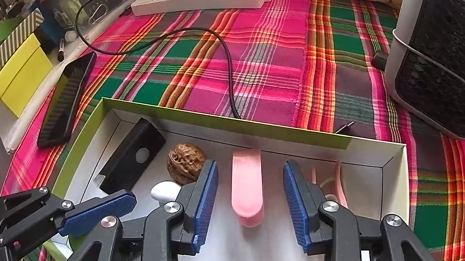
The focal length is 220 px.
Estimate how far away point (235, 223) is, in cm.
12.6
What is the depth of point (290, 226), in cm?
12.1
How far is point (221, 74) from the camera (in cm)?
21.1
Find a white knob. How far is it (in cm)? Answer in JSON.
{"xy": [165, 192], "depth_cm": 12.0}
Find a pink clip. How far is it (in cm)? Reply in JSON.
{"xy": [247, 198], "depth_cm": 11.2}
